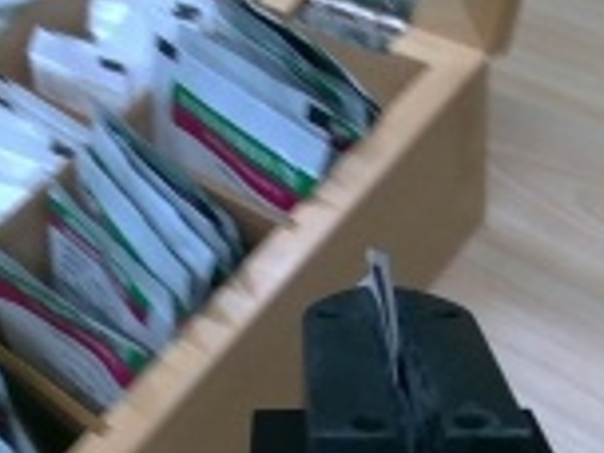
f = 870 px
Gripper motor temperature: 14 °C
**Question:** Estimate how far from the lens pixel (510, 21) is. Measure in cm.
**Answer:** Somewhere near 25 cm.

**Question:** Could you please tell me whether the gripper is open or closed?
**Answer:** It looks closed.

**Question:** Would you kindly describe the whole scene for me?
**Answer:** A light brown box with dividers sits on a pale wood-grain surface, holding rows of thin packets, several of them white with green and dark red stripes. A dark gripper is in the foreground at the lower right. The image is somewhat blurry.

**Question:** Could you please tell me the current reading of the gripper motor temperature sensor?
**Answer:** The gripper motor temperature is 14 °C.

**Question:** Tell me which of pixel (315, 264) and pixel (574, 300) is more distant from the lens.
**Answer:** Pixel (574, 300).

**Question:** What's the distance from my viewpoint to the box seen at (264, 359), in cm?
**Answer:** I'd say 22 cm.

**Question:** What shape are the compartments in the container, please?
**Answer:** Roughly rectangular

